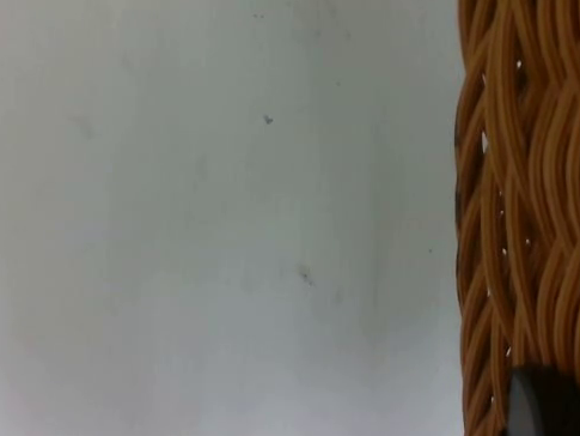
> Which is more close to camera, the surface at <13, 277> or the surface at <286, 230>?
That would be the surface at <13, 277>.
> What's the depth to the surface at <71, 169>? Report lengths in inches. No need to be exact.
Roughly 9 inches from the viewpoint.
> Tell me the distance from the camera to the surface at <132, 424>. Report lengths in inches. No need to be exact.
I'd say 9 inches.
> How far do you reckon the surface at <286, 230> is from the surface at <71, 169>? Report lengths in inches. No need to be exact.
About 3 inches.
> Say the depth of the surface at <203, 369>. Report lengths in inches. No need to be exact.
I'd estimate 10 inches.
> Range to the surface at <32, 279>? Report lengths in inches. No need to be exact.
The camera is 9 inches from the surface at <32, 279>.
